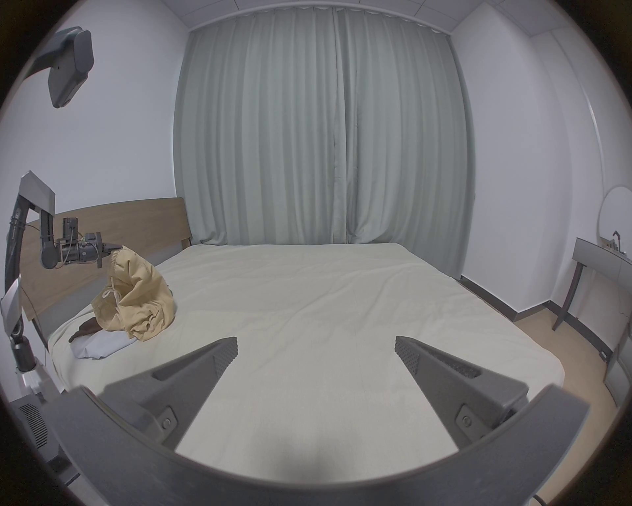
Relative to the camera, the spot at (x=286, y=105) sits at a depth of 3.7 ft.
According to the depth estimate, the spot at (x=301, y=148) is 4.1 ft from the camera.
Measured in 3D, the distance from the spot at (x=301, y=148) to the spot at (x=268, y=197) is 1.6 ft.
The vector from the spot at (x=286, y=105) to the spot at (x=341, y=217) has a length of 3.5 ft.
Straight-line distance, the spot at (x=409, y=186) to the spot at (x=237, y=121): 5.2 ft.
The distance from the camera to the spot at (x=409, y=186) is 4.2 ft.
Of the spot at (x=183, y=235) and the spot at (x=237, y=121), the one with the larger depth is the spot at (x=183, y=235).
